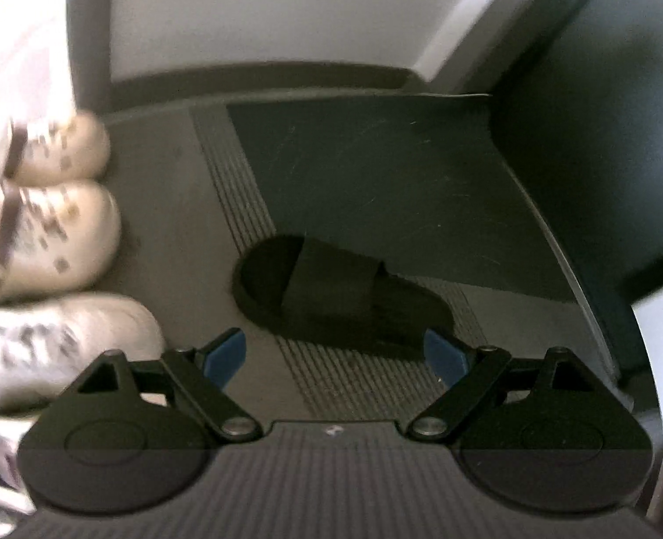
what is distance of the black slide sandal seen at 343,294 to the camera 38.2 cm
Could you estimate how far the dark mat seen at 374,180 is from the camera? 53.3 cm
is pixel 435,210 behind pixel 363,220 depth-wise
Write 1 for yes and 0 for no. 1
